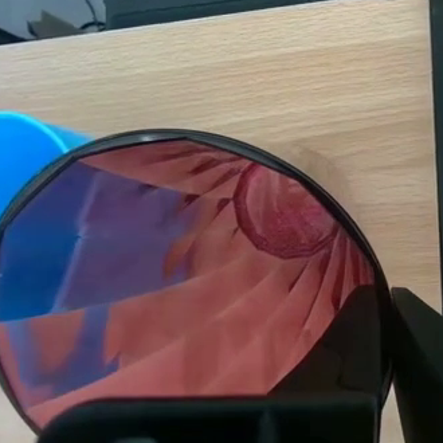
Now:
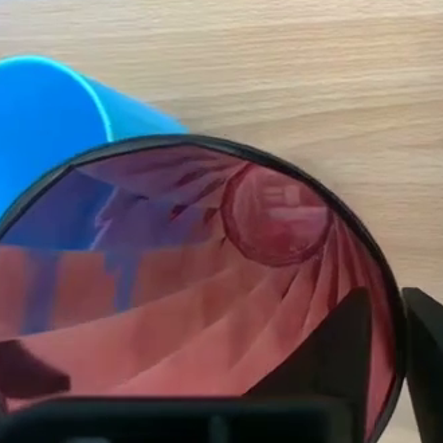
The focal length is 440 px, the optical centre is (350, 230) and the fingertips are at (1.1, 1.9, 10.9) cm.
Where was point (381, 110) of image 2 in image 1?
[351, 134]
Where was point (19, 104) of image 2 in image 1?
out of view
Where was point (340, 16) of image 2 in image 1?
[306, 46]
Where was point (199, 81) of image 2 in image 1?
[175, 117]
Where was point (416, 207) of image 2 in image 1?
[393, 226]
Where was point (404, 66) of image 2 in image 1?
[370, 90]
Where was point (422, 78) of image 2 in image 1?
[388, 101]
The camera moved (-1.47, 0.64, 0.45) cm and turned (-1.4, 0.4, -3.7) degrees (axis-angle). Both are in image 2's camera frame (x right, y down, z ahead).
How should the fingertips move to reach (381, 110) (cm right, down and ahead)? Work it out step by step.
Match in image 1: (351, 134)
Lens distortion: small
Corrected for the turn = (351, 134) rotated by (1.4, -0.4, 3.7) degrees = (355, 123)
Shift in x = 355 - 381 = -26 px
Pixels from centre = 355 - 350 = 5 px
Depth = (focal length * move right - pixels from centre * move ahead) / shift = (440 * (-1.47) - 5 * 0.45) / (-26) = (-646.8 - 2.25) / (-26) = -649.05 / (-26) = 25.0 cm
Right of the camera = (x - centre x) * depth / focal length = (381 - 350) * 25.0 / 440 = 1.8 cm
Down from the camera = (y - centre y) * depth / focal length = (110 - 230) * 25.0 / 440 = -6.8 cm
From the fingertips = (right, down, depth) - fingertips = (1.8, -6.8, 25.0) - (1.1, 1.9, 10.9) = (0.7, -8.7, 14.1) cm
Would closing now pinch that exact spot? no
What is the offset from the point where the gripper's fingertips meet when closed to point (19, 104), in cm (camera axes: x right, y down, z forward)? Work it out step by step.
Match in image 1: out of view, so can't triangulate
Depth ~ 20.5 cm
Right of the camera ~ -15.6 cm
Down from the camera ~ -6.0 cm
From the fingertips = (right, down, depth) - fingertips = (-15.6, -6.0, 20.5) - (1.1, 1.9, 10.9) = (-16.7, -7.9, 9.6) cm
Would closing now pinch that exact spot? no
